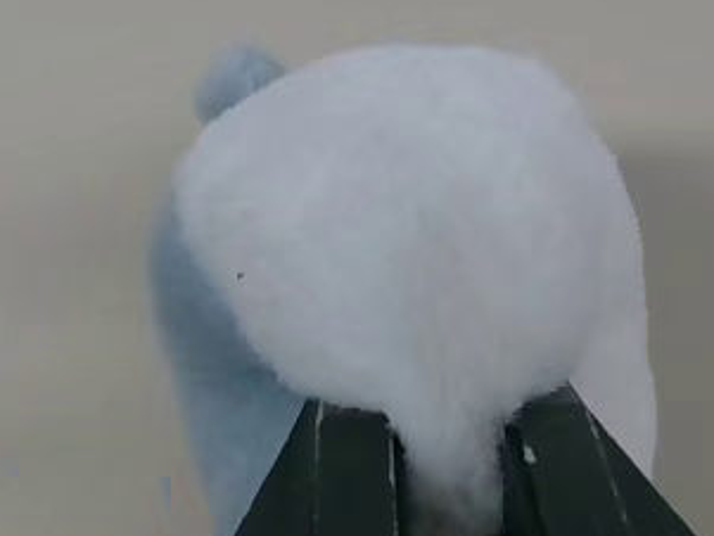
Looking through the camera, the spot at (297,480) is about 6.8 centimeters away.
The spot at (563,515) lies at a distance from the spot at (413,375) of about 1.5 centimeters.
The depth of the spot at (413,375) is 7.3 centimeters.
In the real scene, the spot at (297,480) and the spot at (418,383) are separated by 1.2 centimeters, point to point.
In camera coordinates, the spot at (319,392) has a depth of 7.5 centimeters.
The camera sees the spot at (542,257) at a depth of 8.0 centimeters.
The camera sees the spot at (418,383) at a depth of 7.3 centimeters.
